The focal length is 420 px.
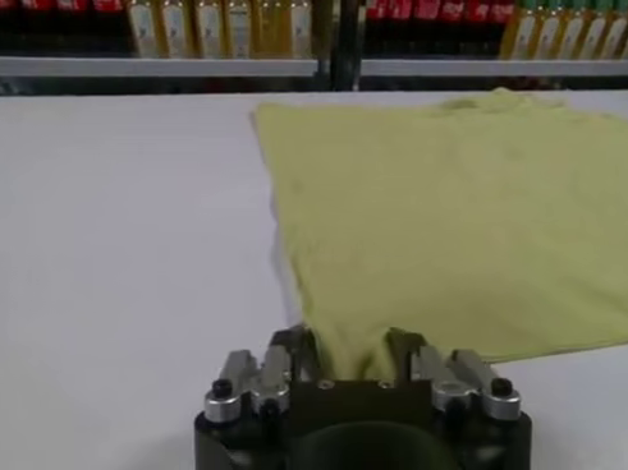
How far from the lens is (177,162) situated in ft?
1.259

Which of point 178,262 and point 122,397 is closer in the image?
point 122,397

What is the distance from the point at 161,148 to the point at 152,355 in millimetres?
245

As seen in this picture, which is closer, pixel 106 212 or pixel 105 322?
pixel 105 322

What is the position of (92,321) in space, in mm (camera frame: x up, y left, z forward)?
(-47, 121, 232)

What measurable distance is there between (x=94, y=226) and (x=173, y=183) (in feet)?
0.249

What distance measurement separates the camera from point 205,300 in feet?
0.819

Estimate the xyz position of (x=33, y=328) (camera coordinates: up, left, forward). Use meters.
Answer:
(-0.050, 0.150, 0.226)

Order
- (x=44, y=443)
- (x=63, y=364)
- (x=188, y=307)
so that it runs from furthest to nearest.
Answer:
(x=188, y=307) > (x=63, y=364) > (x=44, y=443)

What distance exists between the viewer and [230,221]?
0.316 meters

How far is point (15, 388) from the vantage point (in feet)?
0.650

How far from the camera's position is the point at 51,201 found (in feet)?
1.049

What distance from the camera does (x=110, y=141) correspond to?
0.411 metres

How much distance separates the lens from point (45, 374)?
0.671ft

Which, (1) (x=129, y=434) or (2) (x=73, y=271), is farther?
(2) (x=73, y=271)

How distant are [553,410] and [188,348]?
187 mm

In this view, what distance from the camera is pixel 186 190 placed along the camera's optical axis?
0.345 meters

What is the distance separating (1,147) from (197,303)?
285 mm

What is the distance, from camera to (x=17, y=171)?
353 mm

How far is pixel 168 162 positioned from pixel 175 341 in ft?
0.677

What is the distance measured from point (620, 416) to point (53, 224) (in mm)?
361

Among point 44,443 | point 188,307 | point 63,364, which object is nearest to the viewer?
point 44,443

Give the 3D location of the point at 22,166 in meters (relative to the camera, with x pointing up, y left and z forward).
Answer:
(0.058, 0.247, 0.361)
